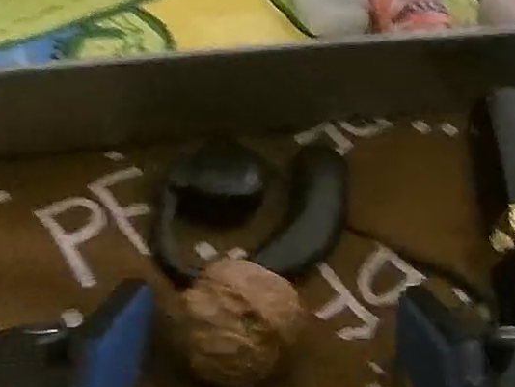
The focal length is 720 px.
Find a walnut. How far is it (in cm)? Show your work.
Location: (231, 323)
Endpoints: (186, 363), (291, 284)
Apparent span = √((291 - 186)² + (363 - 284)²) = 131 px
Real span ≈ 2.8 cm
Distance = focal length × real span / apparent span = 720 × 2.8 / 131 = 15.4 cm
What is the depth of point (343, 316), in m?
0.170
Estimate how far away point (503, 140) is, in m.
0.191
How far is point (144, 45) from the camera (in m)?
0.228
